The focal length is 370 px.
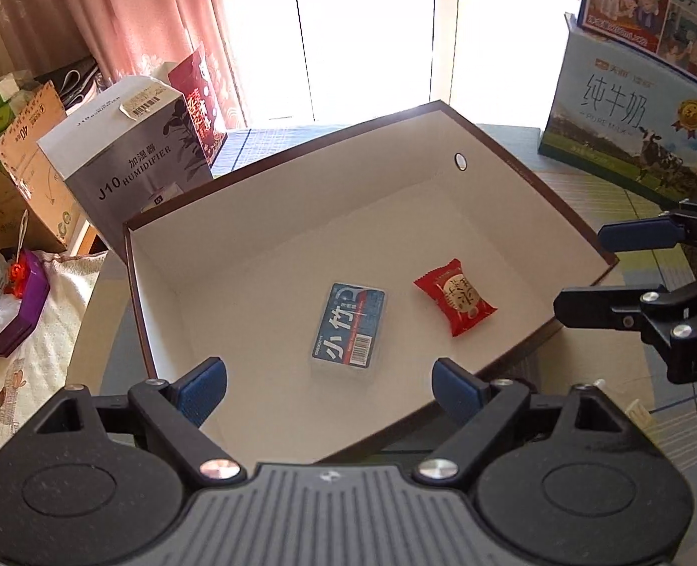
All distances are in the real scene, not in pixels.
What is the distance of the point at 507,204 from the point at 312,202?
19.9cm

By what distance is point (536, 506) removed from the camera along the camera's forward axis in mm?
48

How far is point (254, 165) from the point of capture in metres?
0.312

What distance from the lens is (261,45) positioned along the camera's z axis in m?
1.264

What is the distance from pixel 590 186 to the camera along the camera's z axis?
444 millimetres

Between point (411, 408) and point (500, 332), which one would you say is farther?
point (500, 332)

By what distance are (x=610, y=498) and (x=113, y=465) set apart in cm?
9.0

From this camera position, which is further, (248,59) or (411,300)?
(248,59)

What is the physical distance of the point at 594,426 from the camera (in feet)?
0.254

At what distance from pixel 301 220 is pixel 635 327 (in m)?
0.334

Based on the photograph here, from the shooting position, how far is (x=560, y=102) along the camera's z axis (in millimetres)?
401

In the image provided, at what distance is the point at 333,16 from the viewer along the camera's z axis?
1204mm

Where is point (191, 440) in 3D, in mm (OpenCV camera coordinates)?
(-33, 33, 68)

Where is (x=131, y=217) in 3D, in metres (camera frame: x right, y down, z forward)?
(-0.203, -0.061, 0.305)

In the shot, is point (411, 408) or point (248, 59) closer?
point (411, 408)

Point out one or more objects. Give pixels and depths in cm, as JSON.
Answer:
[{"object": "red candy wrapper", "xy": [455, 297], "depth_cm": 33.2}, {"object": "blue tissue pack", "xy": [350, 338], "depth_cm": 31.2}, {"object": "white-lined box", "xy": [257, 234], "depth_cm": 37.4}, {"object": "grey carton", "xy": [127, 174], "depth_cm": 27.7}]

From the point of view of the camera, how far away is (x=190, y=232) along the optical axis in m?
0.325

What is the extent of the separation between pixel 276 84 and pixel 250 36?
0.260m
